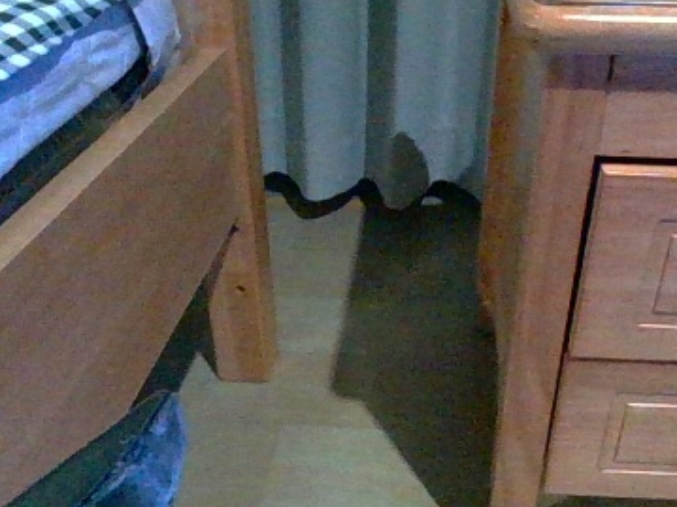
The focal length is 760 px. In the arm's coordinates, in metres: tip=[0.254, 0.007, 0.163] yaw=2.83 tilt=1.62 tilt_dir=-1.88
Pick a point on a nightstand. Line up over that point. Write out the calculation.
Nightstand: at (544, 181)
Spot straight below the gripper: below the picture
Offset right in the picture ≈ 0.073 m
Offset up in the picture ≈ 0.337 m
Picture right, in the arm's axes = (cos(yaw), sin(yaw)) = (cos(2.83), sin(2.83)) = (-0.952, 0.307)
Picture up, in the arm's axes = (-sin(yaw), cos(yaw)) = (-0.307, -0.952)
Move = offset right × picture right + offset up × picture up = 0.073 × (-0.952, 0.307) + 0.337 × (-0.307, -0.952) = (-0.173, -0.298) m
Target = tip + move = (0.254, 0.007) + (-0.173, -0.298) = (0.081, -0.291) m
Distance to move = √((-0.173)² + (-0.298)²) = 0.345 m
Lined up before the move (within 0.02 m)? 0.345 ≥ 0.02, so no
